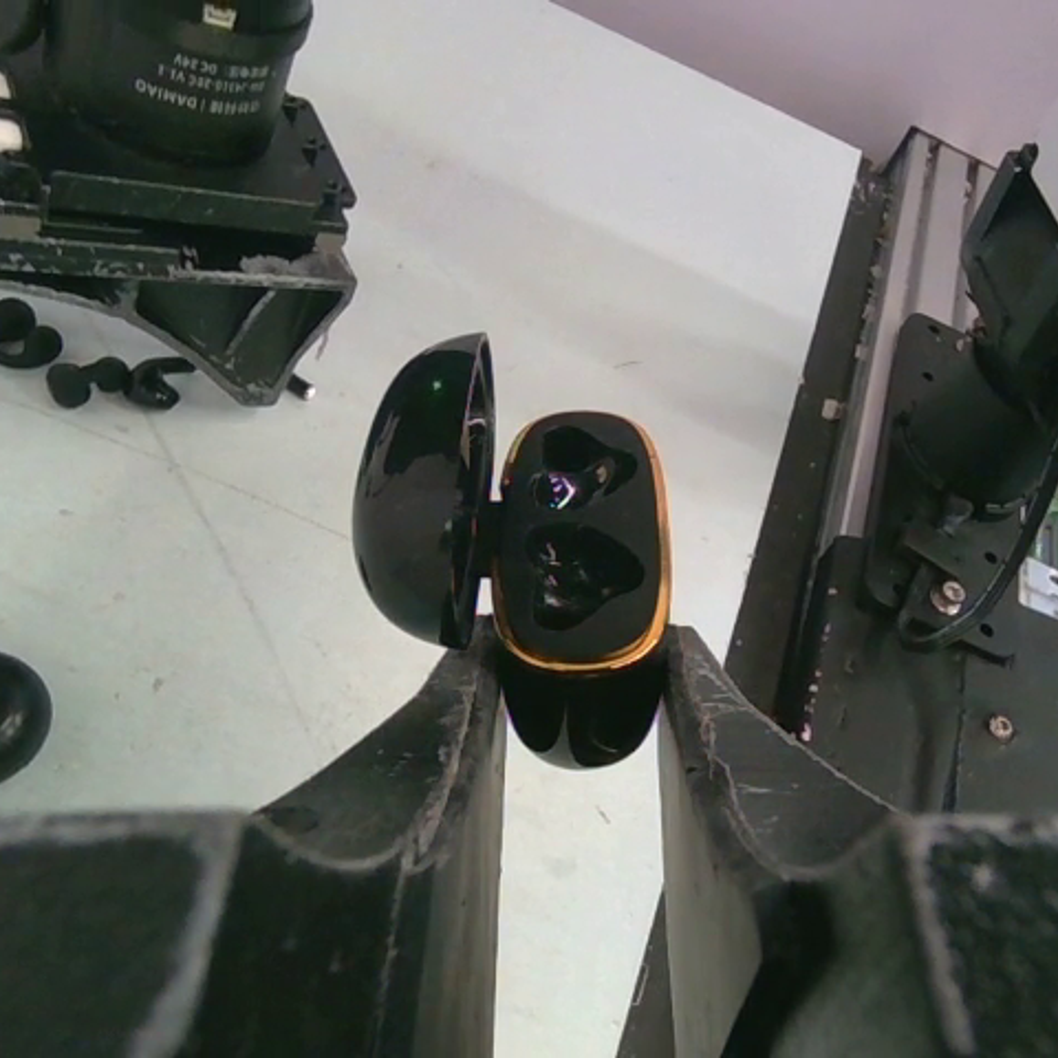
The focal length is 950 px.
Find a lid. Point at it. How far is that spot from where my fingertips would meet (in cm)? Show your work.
Where the fingertips would meet: at (592, 644), depth ≈ 14.9 cm
Lid: at (424, 497), depth ≈ 11.2 cm
Forward = object depth − fingertip depth = 11.2 − 14.9 = -3.7 cm
Right of the fingertips ≈ -1.9 cm
Down from the fingertips ≈ -2.2 cm
Distance = √(forward² + right² + down²) = √((-3.7)² + (-1.9)² + (-2.2)²) = 4.7 cm
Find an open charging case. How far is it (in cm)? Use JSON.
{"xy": [576, 554], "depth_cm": 12.3}
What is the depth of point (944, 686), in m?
0.371
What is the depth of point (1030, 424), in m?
0.376
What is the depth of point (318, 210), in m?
0.263
